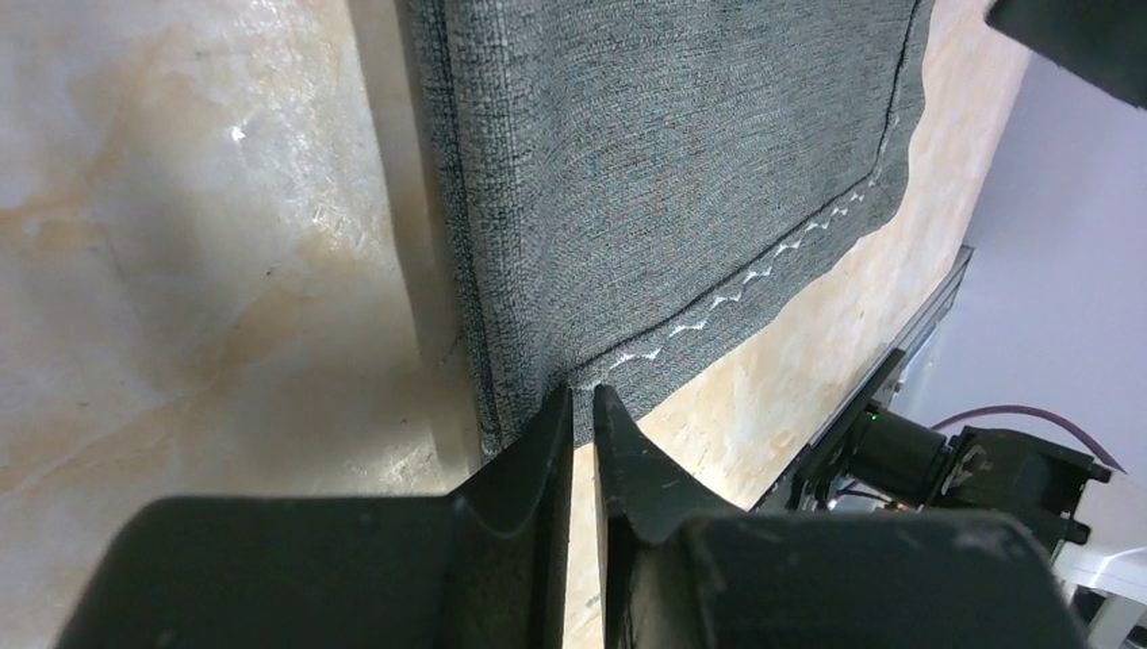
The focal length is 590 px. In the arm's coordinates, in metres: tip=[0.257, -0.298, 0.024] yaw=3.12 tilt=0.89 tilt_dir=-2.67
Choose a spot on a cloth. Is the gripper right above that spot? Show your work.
Cloth: pixel (671, 135)
Going straight down, the gripper lands at: (572, 394)
Error right in the image ≈ 0.039 m
Error up in the image ≈ 0.060 m
Image right, in the arm's axes = (cos(yaw), sin(yaw)) = (cos(3.12), sin(3.12)) = (-1.000, 0.022)
Image up, in the arm's axes = (-sin(yaw), cos(yaw)) = (-0.022, -1.000)
Move = error right × image right + error up × image up = 0.039 × (-1.000, 0.022) + 0.060 × (-0.022, -1.000) = (-0.040, -0.059) m
Goal = tip + move = (0.257, -0.298) + (-0.040, -0.059) = (0.217, -0.357) m
Length of the move = √((-0.040)² + (-0.059)²) = 0.071 m
Lined up (within 0.02 m)? 0.071 ≥ 0.02, so no
